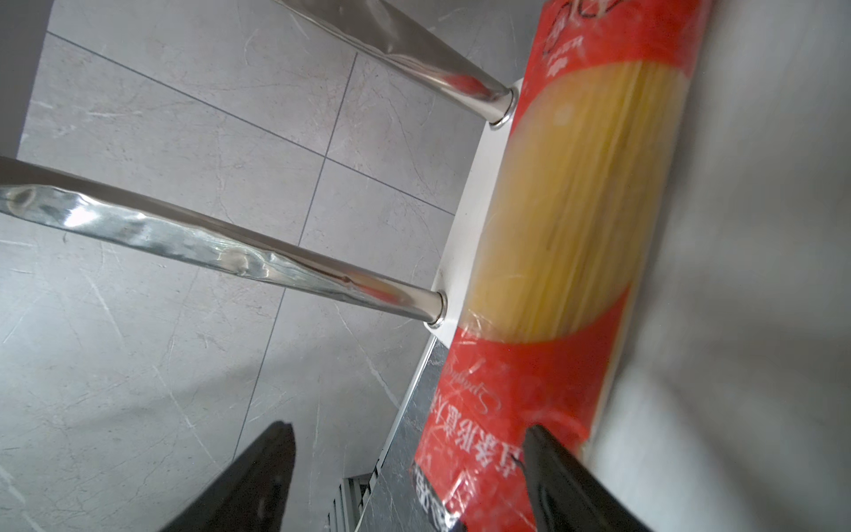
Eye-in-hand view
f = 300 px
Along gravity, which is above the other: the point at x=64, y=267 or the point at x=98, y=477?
The point at x=64, y=267.
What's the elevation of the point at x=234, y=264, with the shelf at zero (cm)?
Approx. 15.3 centimeters.
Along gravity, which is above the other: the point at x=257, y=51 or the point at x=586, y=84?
The point at x=257, y=51.
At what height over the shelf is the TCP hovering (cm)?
Approx. 8.1 centimeters.
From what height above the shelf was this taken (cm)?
Approx. 13.0 centimeters.
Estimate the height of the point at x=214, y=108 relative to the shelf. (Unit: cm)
Approx. 22.0 centimeters.
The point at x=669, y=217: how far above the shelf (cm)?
Approx. 0.0 centimeters.
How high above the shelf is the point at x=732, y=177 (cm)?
Approx. 0.0 centimeters.
